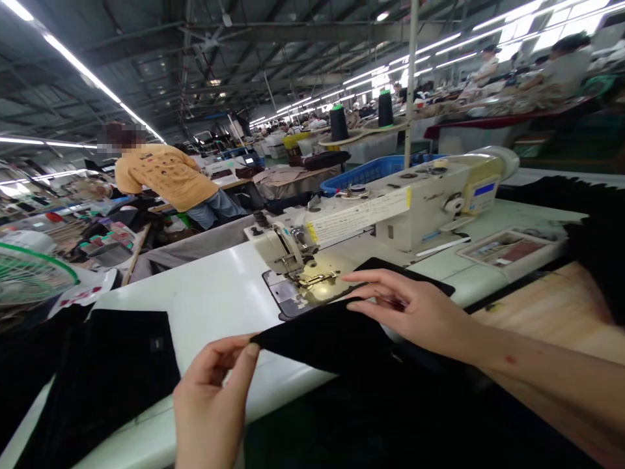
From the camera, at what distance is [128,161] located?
115.0 centimetres

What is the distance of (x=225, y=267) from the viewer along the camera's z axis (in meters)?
0.652

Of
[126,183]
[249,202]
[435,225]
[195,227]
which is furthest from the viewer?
[249,202]

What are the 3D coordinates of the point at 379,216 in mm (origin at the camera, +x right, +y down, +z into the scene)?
(122, -45, 393)

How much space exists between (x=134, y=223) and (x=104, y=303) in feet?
3.394

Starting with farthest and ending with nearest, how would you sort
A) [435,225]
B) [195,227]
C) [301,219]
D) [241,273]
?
[195,227] > [241,273] > [435,225] > [301,219]

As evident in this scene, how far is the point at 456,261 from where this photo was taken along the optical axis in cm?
47.2

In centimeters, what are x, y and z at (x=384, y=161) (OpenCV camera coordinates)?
(50.3, -69.5, 151.5)

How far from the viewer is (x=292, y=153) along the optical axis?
5609mm

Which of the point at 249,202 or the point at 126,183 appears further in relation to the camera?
the point at 249,202

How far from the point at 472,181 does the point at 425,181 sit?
0.126m

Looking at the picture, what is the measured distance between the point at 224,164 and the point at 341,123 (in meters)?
1.596

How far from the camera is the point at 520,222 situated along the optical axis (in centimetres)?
55.7

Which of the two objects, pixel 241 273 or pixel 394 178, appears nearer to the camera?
pixel 394 178

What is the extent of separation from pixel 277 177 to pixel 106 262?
1.219 meters

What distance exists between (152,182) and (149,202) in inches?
17.77

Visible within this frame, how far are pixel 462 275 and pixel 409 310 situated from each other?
0.963ft

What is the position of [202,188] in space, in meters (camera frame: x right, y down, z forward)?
(-0.826, -0.454, 1.424)

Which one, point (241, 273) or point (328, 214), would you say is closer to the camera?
point (328, 214)

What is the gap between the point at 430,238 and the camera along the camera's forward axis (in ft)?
1.684

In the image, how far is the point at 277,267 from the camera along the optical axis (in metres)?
0.375

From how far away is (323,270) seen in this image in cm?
50.4

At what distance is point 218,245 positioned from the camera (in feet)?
3.437
